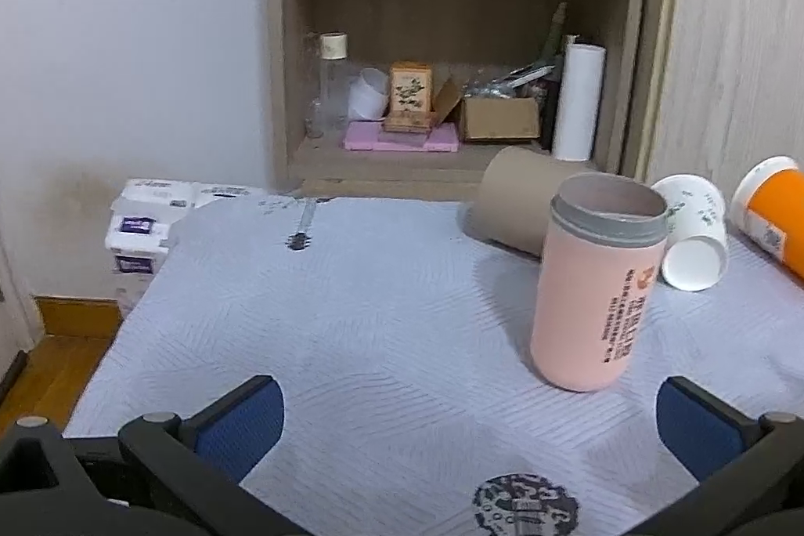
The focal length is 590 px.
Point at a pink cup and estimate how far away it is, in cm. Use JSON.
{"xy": [606, 229], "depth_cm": 26.7}
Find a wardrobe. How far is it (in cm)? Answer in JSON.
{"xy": [802, 41], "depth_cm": 68.0}
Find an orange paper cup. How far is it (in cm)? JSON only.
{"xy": [780, 208], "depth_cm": 45.4}
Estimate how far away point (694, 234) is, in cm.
40.5
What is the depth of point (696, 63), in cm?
69.6
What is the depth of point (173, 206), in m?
0.913
